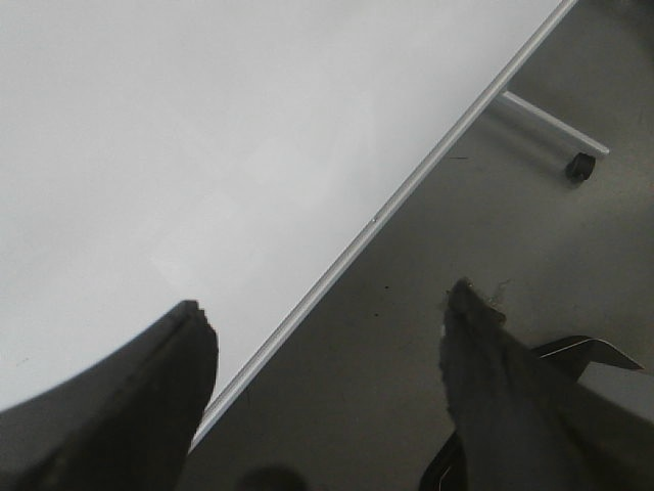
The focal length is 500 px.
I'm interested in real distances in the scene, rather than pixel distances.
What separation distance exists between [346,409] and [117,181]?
2.857ft

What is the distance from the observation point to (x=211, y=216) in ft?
1.25

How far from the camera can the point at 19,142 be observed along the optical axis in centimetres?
28.8

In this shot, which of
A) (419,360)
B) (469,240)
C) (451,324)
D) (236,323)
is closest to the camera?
(451,324)

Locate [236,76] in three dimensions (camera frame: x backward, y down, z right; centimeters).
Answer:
(-35.7, -10.4, -6.5)

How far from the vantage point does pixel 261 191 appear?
1.315 ft

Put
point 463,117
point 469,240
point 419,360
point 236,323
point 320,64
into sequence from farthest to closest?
point 469,240 > point 419,360 > point 463,117 > point 236,323 > point 320,64

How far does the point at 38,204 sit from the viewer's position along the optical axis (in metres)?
0.30

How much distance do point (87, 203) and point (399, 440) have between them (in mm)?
901

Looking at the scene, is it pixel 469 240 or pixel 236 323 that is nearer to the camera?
pixel 236 323

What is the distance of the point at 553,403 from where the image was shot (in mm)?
75

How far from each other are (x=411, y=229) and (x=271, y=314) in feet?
2.61

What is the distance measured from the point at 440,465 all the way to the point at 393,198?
68.6cm

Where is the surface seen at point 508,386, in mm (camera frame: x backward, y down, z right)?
(-84, 27, 30)

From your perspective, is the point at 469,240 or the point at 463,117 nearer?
the point at 463,117

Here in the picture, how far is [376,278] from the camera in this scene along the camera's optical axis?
3.821 feet

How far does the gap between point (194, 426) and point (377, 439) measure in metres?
1.03

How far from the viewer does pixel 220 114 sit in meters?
0.36

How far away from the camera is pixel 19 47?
0.28 metres

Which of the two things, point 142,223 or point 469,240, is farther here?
point 469,240

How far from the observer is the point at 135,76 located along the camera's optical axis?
31.6 centimetres

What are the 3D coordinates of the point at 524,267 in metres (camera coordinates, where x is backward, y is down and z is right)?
(-1.146, 0.102, 0.448)

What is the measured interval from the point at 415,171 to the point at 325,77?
0.15m
